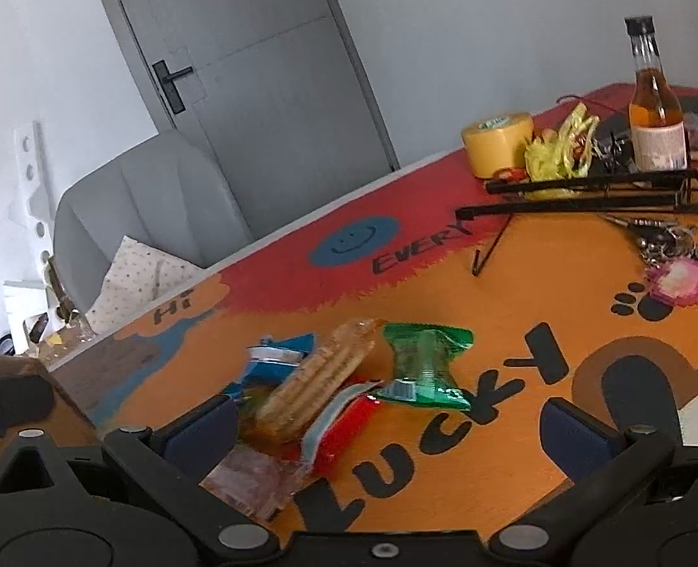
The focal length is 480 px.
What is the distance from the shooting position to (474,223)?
41.6 cm

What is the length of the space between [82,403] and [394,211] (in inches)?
15.30

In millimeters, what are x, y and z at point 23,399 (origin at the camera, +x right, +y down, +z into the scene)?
(-222, 77, 261)

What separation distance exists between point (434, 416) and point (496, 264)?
0.15 metres

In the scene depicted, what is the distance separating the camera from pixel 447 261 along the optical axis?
379 millimetres

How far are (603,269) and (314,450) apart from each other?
22.1 centimetres

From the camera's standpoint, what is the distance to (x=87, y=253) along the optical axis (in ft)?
3.38

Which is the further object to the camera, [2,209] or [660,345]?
[2,209]

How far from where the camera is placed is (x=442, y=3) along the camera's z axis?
1.11 meters

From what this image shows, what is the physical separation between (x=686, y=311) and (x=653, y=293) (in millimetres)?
27

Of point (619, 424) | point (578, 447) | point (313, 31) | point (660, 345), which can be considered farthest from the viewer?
point (313, 31)

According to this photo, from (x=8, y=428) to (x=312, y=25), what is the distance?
1943 mm

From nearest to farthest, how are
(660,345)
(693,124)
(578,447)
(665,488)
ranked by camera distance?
(665,488)
(578,447)
(660,345)
(693,124)

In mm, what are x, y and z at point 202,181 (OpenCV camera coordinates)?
(-335, -232, 1039)

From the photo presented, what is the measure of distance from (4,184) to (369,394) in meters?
2.04

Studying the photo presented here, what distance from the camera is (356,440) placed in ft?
0.85

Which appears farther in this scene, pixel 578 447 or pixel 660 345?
pixel 660 345

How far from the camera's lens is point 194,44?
5.522 ft

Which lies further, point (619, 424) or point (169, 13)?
point (169, 13)

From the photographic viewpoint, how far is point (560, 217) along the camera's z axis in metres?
0.37

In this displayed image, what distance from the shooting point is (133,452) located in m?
0.08

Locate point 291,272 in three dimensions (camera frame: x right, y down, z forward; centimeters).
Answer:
(-5.8, -1.1, 47.9)

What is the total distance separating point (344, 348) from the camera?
285 mm
